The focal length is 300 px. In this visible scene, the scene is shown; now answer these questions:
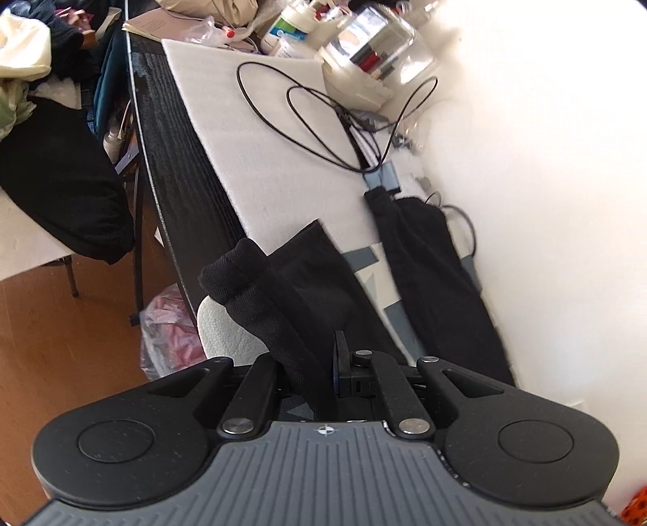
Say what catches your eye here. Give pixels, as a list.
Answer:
- ribbed cuff (239, 275)
- clear container (376, 53)

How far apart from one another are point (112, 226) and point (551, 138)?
2.722 ft

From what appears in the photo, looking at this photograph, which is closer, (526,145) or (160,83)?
(160,83)

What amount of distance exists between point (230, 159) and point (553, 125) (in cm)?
63.7

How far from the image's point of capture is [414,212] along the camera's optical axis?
48.3 cm

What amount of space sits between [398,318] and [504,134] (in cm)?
49.1

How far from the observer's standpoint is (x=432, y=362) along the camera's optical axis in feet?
0.30

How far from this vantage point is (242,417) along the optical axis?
2.44 inches

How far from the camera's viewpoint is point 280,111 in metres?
0.36

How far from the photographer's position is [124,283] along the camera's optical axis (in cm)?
80.0

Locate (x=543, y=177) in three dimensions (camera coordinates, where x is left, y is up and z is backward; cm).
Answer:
(-46.4, 18.8, -49.6)

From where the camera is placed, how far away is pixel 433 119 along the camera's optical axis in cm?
62.5

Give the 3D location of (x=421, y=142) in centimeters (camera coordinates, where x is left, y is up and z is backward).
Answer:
(-23.3, 29.7, -65.8)

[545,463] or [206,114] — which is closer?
[545,463]

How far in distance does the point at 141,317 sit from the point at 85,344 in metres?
0.21

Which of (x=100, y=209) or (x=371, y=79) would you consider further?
(x=371, y=79)

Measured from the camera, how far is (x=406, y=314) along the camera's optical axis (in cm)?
38.5

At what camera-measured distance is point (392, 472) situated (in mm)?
45
